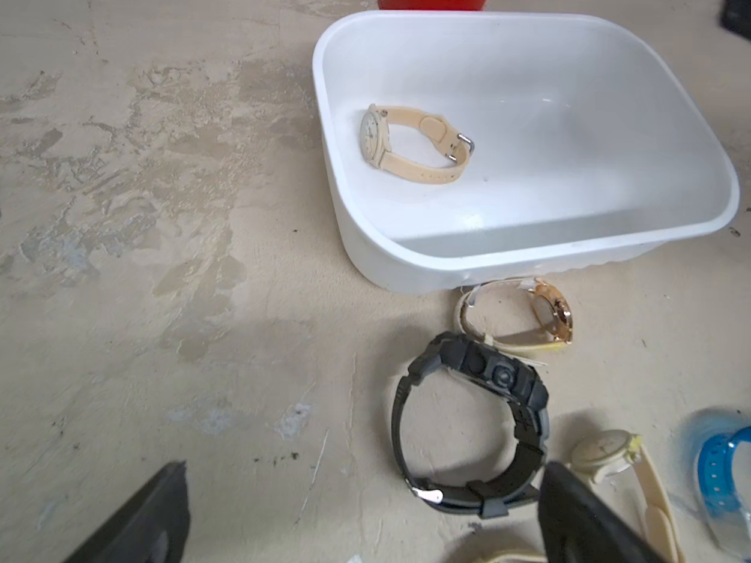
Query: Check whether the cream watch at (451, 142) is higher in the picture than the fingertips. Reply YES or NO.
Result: YES.
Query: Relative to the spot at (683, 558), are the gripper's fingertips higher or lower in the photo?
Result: In the photo, the gripper's fingertips appear higher than the spot at (683, 558).
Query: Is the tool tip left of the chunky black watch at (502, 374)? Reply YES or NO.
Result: YES.
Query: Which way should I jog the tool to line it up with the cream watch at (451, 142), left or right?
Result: Right.
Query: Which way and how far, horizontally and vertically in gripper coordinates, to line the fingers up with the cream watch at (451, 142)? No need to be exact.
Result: Right: 2 inches, then up: 1 inch.
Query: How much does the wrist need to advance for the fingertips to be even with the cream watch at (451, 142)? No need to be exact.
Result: 9 inches.
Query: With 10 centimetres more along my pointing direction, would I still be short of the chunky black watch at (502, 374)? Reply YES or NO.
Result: NO.
